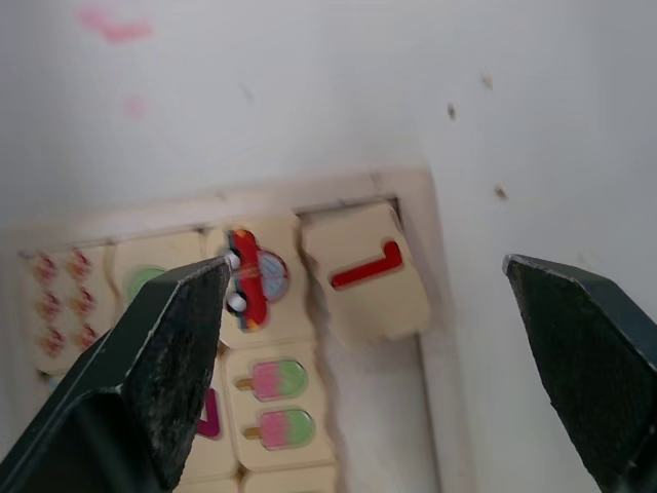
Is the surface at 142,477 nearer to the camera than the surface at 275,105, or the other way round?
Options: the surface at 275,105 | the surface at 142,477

the surface at 142,477

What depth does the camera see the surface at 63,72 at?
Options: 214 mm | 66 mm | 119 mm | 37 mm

119 mm

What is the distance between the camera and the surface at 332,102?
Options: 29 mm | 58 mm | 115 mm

115 mm

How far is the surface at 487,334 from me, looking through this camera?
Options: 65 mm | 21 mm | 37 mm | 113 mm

113 mm

